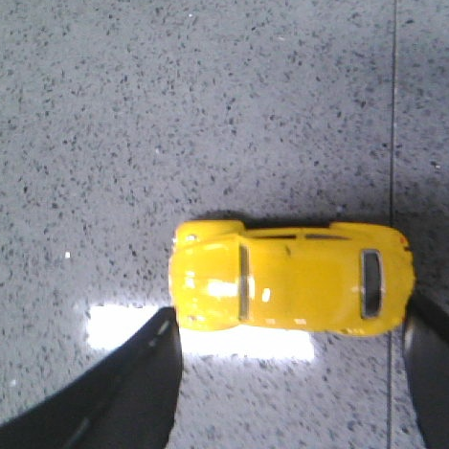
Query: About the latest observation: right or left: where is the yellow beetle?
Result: right
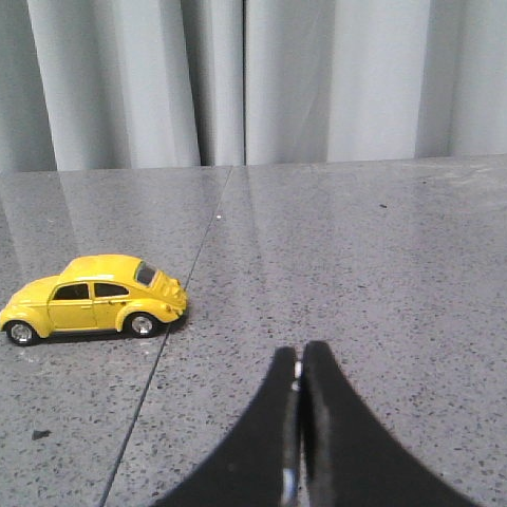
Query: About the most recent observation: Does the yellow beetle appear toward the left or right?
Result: left
